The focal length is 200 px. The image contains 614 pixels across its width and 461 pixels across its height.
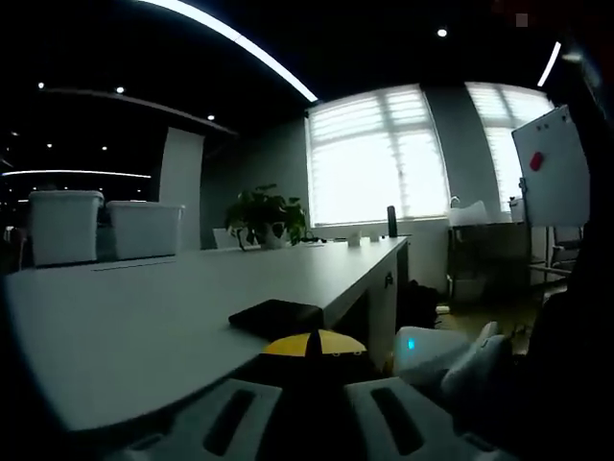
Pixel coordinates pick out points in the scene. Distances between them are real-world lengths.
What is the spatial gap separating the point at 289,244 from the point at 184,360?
3.080 ft

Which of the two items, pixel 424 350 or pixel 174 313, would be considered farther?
pixel 174 313

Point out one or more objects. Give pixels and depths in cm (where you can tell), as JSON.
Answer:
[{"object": "fixture", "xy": [276, 316], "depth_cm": 12.8}, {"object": "desktop", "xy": [144, 327]}]

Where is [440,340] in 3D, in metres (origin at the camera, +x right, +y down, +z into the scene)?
(0.073, 0.061, 0.087)

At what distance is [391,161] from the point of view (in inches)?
84.16

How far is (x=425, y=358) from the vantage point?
0.080 m

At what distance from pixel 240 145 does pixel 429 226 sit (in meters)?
3.317

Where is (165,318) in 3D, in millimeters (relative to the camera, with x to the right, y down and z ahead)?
(-124, 71, 124)

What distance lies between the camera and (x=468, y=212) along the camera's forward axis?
4.511 feet

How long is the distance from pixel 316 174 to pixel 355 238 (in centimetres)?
196.8

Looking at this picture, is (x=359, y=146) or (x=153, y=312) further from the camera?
(x=359, y=146)

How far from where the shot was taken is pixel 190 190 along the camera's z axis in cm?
269.0

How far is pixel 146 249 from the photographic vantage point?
650mm

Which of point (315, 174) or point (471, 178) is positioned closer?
point (471, 178)

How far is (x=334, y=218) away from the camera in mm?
2506

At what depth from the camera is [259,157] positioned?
3073 mm

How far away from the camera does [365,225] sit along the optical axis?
7.414 feet

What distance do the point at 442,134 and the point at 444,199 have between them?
2.571ft
